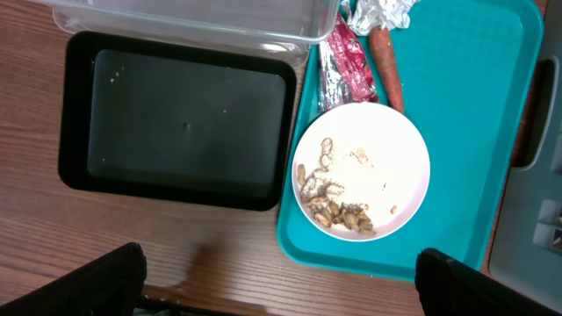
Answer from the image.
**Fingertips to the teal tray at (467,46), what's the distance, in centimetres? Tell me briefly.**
approx 43.4cm

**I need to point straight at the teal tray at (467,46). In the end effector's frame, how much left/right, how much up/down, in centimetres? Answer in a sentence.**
The alignment correction needed for the teal tray at (467,46) in the gripper frame is 25.6cm to the right and 3.9cm up.

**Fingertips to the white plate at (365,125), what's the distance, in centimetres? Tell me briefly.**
approx 31.9cm

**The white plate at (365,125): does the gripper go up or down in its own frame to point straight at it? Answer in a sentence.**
To aim directly at the white plate at (365,125), the end effector must shift, in its own frame, down.

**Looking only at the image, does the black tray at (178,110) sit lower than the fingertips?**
No.

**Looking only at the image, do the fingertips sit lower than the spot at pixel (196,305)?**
No.

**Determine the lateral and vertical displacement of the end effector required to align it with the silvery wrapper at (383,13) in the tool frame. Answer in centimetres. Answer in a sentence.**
Move the gripper 12.5cm to the right and 7.9cm up.

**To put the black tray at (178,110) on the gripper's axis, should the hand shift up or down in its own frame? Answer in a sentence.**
In the gripper frame, the vertical direction toward the black tray at (178,110) is down.

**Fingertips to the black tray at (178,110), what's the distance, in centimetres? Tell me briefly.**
approx 32.6cm

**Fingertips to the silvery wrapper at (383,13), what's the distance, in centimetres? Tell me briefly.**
approx 35.4cm

